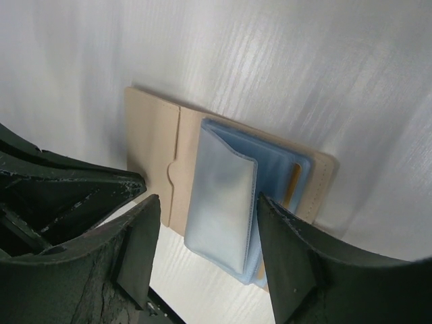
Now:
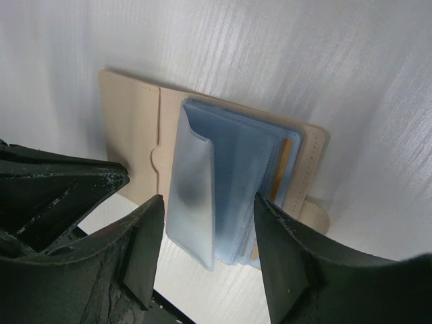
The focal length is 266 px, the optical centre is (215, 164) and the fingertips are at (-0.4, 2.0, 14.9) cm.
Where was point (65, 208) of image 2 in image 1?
[86, 211]
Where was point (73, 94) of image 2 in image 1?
[100, 106]
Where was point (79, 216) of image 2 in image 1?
[97, 220]
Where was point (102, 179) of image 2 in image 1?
[121, 186]
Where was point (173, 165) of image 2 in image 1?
[195, 178]
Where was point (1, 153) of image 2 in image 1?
[34, 158]
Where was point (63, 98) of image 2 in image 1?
[92, 110]
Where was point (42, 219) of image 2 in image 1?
[64, 220]
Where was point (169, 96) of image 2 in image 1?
[188, 115]
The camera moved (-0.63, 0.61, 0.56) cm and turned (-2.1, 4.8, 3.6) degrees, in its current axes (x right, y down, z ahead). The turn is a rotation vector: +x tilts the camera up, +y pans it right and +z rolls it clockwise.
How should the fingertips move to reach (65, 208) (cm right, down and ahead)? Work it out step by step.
In image 1: (86, 211)
Lens distortion: small
With the camera's turn undone = (86, 211) rotated by (2.1, -4.8, -3.6) degrees = (61, 212)
Parallax in x = 61 - 65 = -4 px, too small to triangulate
Depth by eye ~ 18.7 cm
Right of the camera ~ -10.7 cm
Down from the camera ~ 3.1 cm
From the fingertips = (right, down, depth) - fingertips = (-10.7, 3.1, 18.7) - (-0.4, 2.0, 14.9) = (-10.3, 1.1, 3.8) cm
Between the fingers? no
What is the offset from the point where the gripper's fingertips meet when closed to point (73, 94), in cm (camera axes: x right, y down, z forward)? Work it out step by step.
In image 1: (100, 106)
Lens distortion: small
With the camera's turn undone = (100, 106) rotated by (2.1, -4.8, -3.6) degrees = (67, 101)
Parallax in y = 101 - 94 = 7 px, too small to triangulate
Depth by eye ~ 22.0 cm
Right of the camera ~ -12.0 cm
Down from the camera ~ -5.9 cm
From the fingertips = (right, down, depth) - fingertips = (-12.0, -5.9, 22.0) - (-0.4, 2.0, 14.9) = (-11.6, -7.9, 7.1) cm
Between the fingers? no
